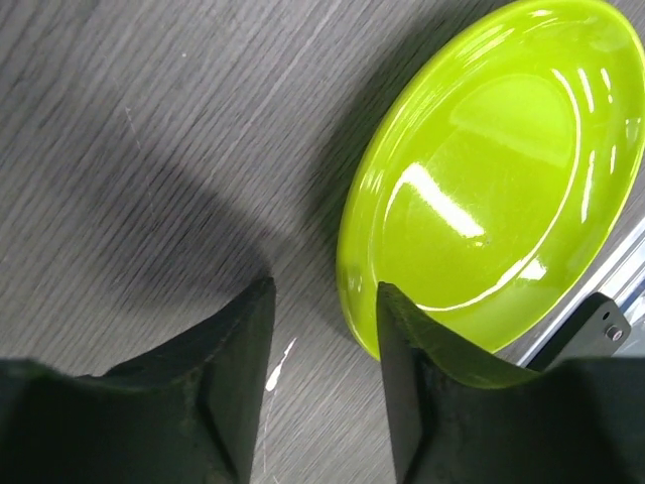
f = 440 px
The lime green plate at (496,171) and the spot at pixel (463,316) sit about 69 millimeters from each other.
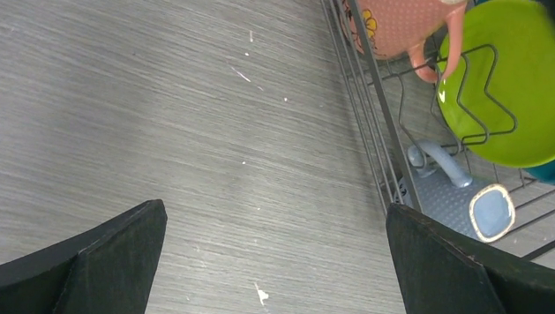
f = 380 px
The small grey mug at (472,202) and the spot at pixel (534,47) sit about 137 millimeters from each other.
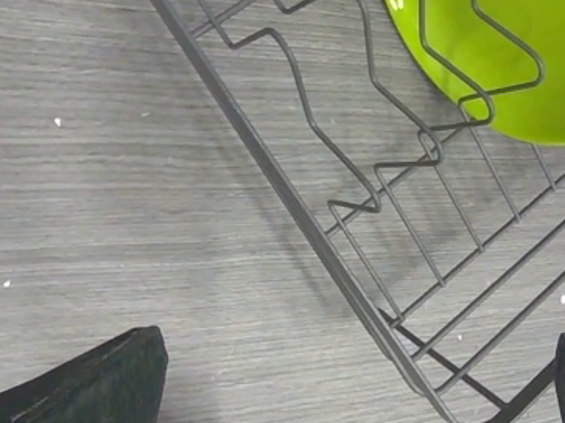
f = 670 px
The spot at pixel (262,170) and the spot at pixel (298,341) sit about 90 millimeters from each other.
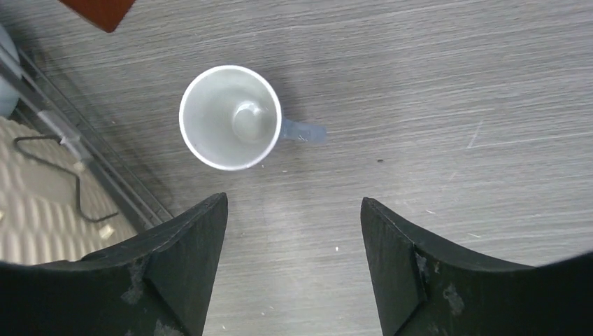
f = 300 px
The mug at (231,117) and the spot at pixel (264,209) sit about 93 millimeters from each other.
